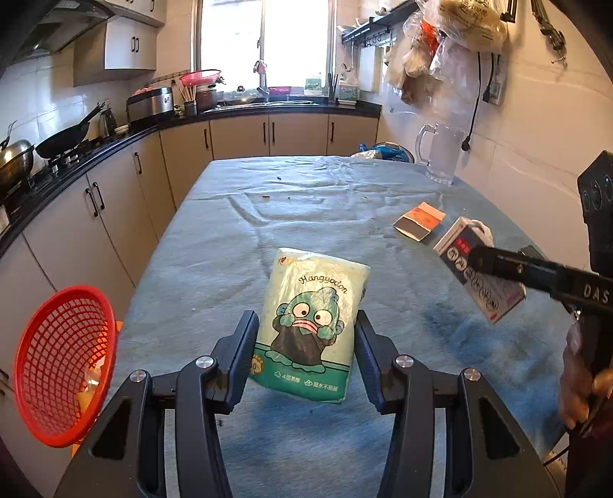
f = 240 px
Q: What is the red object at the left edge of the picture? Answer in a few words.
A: A red plastic basket
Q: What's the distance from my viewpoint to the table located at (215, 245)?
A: Somewhere near 27.5 cm.
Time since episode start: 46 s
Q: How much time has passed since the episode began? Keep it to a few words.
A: 46 seconds
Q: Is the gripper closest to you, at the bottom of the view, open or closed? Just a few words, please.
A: Closed on a packet
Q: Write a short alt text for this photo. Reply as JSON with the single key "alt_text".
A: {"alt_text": "A kitchen with pale cabinets and dark counters, seen from a robot's wrist over a table with a blue cover."}
